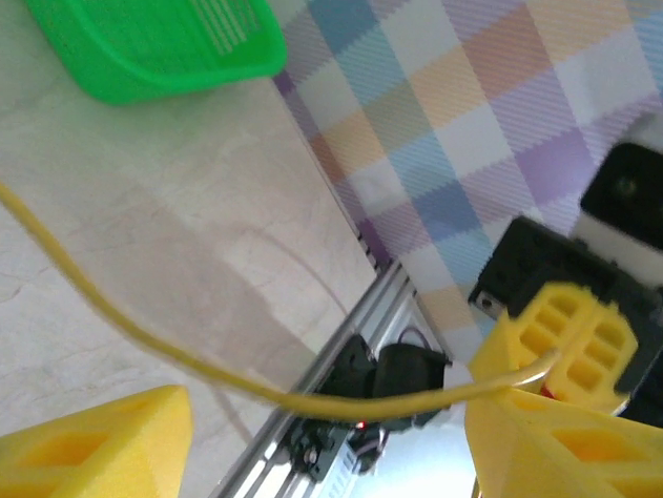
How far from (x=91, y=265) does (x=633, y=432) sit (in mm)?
381

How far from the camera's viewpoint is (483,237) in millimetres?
683

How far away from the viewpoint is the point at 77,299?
0.332m

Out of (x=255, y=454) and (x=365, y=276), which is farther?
(x=365, y=276)

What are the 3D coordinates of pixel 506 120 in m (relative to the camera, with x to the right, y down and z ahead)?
(0.251, -0.184, 0.591)

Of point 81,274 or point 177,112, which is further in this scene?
point 177,112

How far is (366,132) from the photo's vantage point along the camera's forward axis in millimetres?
690

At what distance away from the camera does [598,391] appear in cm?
14.6

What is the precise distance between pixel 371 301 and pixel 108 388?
0.410m

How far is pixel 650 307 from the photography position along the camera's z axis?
6.64 inches

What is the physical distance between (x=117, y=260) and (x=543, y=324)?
345mm

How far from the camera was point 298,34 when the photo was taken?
66.5cm

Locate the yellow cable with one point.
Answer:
(205, 370)

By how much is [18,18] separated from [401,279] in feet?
2.054

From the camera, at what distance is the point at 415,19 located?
58.5 cm

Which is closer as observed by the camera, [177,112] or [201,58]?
[177,112]

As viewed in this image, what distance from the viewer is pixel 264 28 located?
50.5 centimetres

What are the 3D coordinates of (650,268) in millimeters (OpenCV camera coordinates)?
(139, 8, 180)
